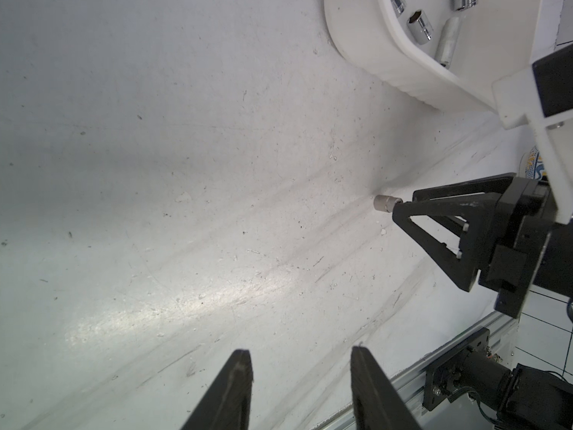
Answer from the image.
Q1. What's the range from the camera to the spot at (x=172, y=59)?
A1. That's 14.9 centimeters.

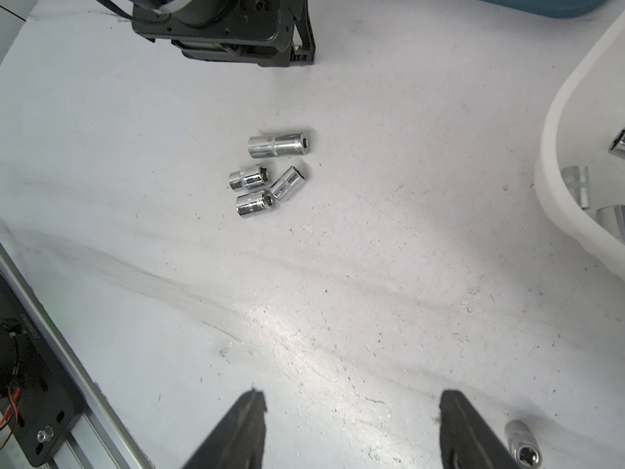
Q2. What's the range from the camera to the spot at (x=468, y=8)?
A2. That's 22.2 centimeters.

